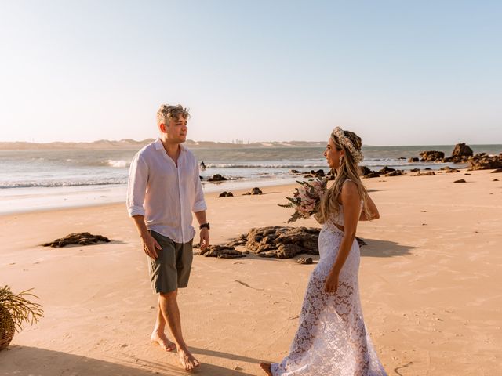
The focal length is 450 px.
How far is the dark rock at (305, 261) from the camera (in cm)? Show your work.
Edges: (296, 260), (313, 260)
True span ≈ 26.7 cm
Span in the image = 313 - 296 = 17 px
Distance from the camera = focal length · true span / span in the image = 450 · 26.7 / 17 = 706.8 cm
